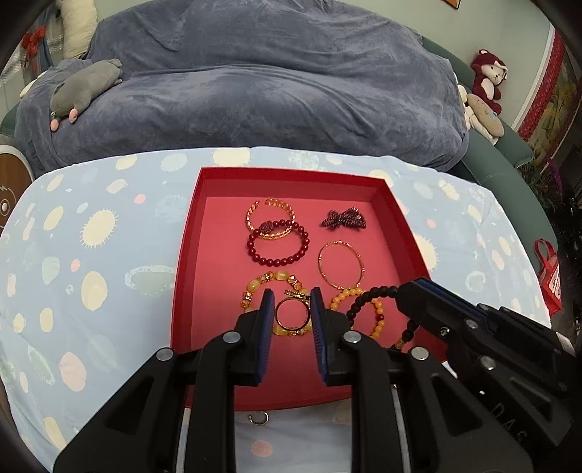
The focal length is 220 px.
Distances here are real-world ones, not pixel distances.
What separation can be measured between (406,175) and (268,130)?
19.70 inches

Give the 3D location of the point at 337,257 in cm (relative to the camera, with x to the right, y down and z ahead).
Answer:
(5.3, 2.4, 25.5)

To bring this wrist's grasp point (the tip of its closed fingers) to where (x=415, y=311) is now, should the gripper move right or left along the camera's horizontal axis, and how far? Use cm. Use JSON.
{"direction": "right", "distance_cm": 6.5}

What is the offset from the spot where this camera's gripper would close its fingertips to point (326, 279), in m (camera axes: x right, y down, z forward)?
(0.038, 0.011, 0.104)

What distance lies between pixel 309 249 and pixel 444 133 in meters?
1.059

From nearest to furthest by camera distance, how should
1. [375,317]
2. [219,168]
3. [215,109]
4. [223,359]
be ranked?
[223,359], [375,317], [219,168], [215,109]

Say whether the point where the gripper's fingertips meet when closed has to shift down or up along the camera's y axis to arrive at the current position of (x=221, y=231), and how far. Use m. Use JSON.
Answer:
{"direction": "up", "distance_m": 0.040}

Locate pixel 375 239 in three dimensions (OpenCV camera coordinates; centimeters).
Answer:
(11.0, 0.4, 28.0)

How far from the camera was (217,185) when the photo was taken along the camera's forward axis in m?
0.261

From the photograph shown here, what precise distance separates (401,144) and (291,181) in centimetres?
77.6

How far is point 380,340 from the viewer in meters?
0.202

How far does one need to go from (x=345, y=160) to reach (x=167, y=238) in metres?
0.312

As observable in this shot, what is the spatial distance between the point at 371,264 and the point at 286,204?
128 mm

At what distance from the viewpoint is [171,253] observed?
0.225 m

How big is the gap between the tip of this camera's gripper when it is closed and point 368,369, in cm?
7.5

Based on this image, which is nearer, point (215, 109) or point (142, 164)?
point (142, 164)

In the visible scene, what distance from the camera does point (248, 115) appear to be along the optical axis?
65.5cm

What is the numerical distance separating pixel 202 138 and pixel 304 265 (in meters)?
0.645

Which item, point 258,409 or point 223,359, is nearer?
point 223,359

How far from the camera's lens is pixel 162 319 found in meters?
0.182

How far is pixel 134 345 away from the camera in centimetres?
15.9

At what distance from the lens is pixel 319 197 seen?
299 mm

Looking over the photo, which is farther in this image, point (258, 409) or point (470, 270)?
point (470, 270)

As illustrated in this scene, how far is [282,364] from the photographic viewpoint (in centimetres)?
17.9

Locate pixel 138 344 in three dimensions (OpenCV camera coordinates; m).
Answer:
(-0.148, 0.104, 0.161)

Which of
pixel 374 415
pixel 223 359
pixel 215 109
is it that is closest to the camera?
pixel 374 415

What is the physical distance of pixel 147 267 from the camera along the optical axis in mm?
209
